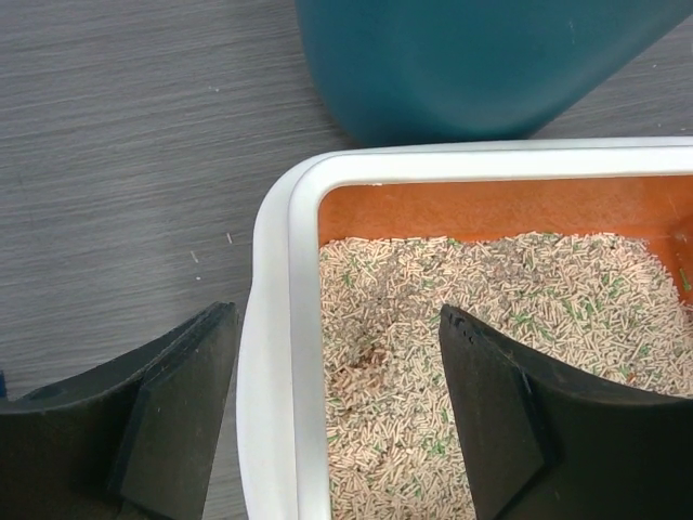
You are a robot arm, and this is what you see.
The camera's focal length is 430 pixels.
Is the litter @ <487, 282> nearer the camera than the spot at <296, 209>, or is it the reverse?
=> the spot at <296, 209>
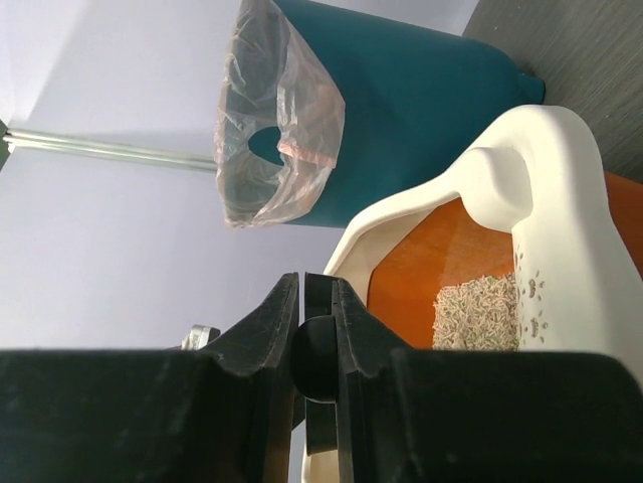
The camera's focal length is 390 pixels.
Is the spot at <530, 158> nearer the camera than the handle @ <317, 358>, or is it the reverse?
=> the handle @ <317, 358>
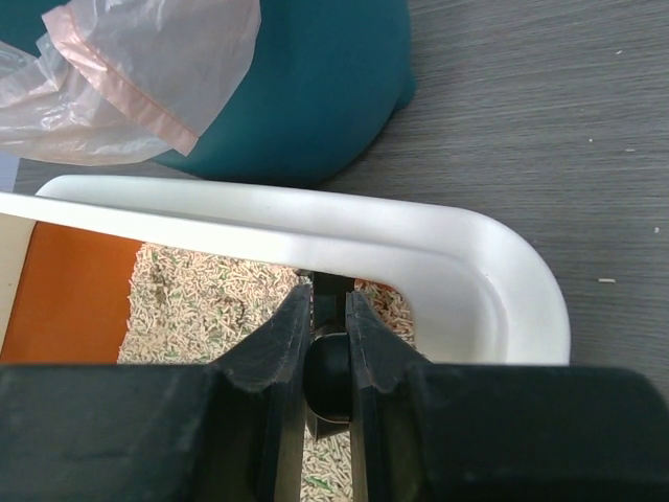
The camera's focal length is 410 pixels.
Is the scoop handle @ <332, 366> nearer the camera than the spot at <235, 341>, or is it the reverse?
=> the scoop handle @ <332, 366>
